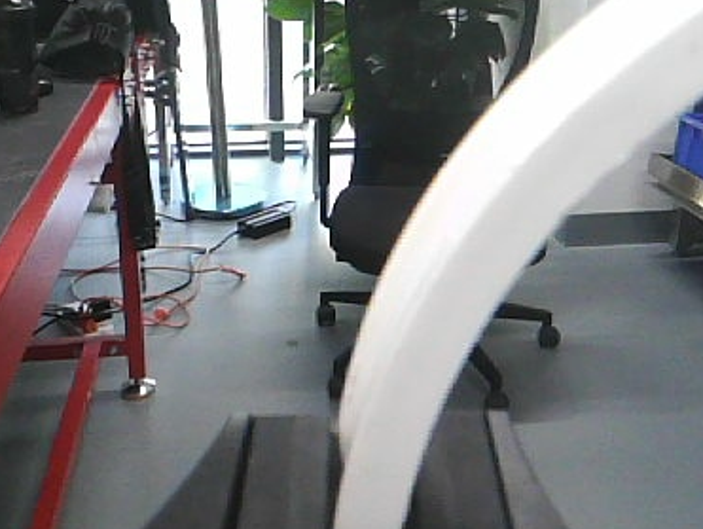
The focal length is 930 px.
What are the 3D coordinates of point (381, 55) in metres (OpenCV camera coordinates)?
(0.075, -0.505, 2.236)

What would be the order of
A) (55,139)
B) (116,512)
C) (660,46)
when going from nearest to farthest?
(660,46) → (55,139) → (116,512)

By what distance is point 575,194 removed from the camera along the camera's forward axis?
0.261 ft

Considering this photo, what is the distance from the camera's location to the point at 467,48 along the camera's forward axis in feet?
7.33

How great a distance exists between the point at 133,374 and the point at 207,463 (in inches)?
81.78

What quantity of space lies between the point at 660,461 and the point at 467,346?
6.535 feet

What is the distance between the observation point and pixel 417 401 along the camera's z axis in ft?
0.27

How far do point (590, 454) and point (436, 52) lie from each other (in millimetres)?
987

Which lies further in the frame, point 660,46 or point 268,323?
point 268,323

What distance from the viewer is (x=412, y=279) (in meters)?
0.08

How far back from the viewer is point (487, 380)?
2.09 m

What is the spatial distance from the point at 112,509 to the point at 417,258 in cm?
180.8

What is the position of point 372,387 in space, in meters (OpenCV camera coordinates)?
(0.002, 0.011, 0.082)

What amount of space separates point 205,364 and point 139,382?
0.18 meters

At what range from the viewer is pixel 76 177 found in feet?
4.36

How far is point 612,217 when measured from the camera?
2877mm

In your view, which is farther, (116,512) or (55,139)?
(116,512)

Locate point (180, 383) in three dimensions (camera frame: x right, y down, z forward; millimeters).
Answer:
(-390, 273, 2164)

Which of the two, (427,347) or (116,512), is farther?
(116,512)

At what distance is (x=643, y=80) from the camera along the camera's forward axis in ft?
0.24

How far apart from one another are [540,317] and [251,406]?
0.75m

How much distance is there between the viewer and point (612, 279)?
2.70 meters

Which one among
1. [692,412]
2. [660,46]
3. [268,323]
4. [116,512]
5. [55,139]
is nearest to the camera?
[660,46]
